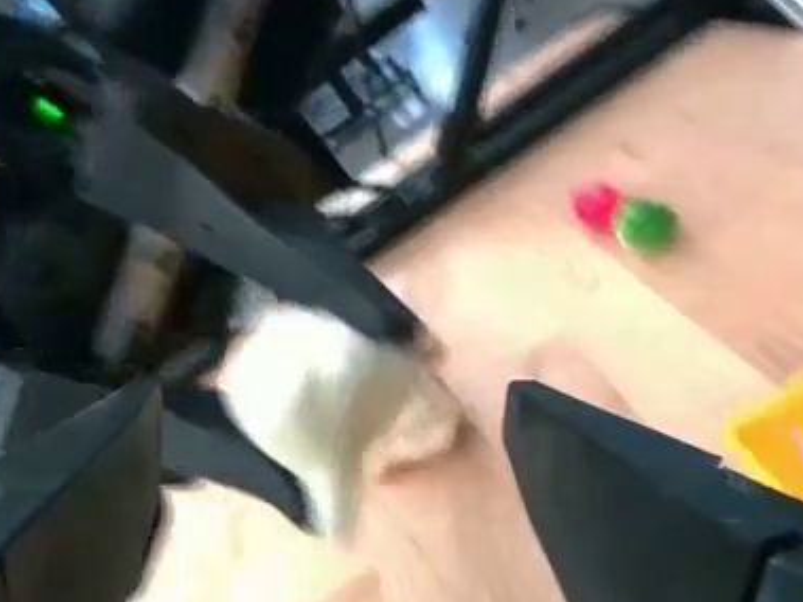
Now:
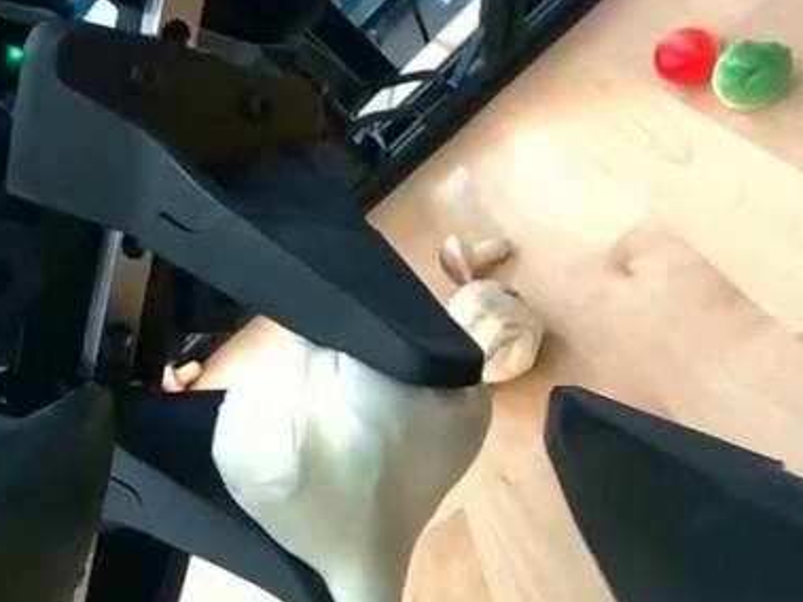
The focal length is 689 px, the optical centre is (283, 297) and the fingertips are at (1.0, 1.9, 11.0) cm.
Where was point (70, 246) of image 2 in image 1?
[99, 257]
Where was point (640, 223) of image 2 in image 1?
[550, 337]
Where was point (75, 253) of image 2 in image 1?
[101, 262]
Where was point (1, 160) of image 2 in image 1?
[62, 181]
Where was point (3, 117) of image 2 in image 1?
[67, 149]
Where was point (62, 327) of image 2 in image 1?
[80, 320]
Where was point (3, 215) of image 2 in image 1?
[62, 224]
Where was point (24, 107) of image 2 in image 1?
[106, 136]
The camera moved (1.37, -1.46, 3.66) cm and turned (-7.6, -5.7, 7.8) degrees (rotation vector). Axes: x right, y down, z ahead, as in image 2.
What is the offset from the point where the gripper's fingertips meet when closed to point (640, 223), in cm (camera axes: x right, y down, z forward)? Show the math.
Match in image 1: (550, 337)
Lens distortion: small
Without the rotation = (550, 337) rotated by (7.6, 5.7, -7.8) degrees = (630, 202)
Shift in y = 202 - 223 = -21 px
Pixels from centre = 202 - 297 = -95 px
Depth = (focal length * move down - pixels from centre * move ahead) / shift = (689 * (-1.46) - (-95) * 3.66) / (-21) = (-1005.94 - (-347.7)) / (-21) = -658.24 / (-21) = 31.3 cm
Right of the camera: about 16.4 cm
Down from the camera: about -3.4 cm
Offset = (right, down, depth) - fingertips = (16.4, -3.4, 31.3) - (1.0, 1.9, 11.0) = (15.4, -5.3, 20.3) cm
Between the fingers? no
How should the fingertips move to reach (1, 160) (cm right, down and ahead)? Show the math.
Match in image 1: (62, 181)
Lens distortion: small
Without the rotation = (62, 181) rotated by (7.6, 5.7, -7.8) degrees = (110, 116)
Shift in x = 110 - 1 = 109 px
Pixels from centre = 110 - 283 = -173 px
Depth = (focal length * move right - pixels from centre * move ahead) / shift = (689 * 1.37 - (-173) * 3.66) / 109 = (943.93 - (-633.18)) / 109 = 1577.11 / 109 = 14.5 cm
Right of the camera = (x - centre x) * depth / focal length = (1 - 283) * 14.5 / 689 = -5.9 cm
Down from the camera = (y - centre y) * depth / focal length = (160 - 297) * 14.5 / 689 = -2.9 cm
Offset = (right, down, depth) - fingertips = (-5.9, -2.9, 14.5) - (1.0, 1.9, 11.0) = (-6.9, -4.8, 3.5) cm
Between the fingers? no
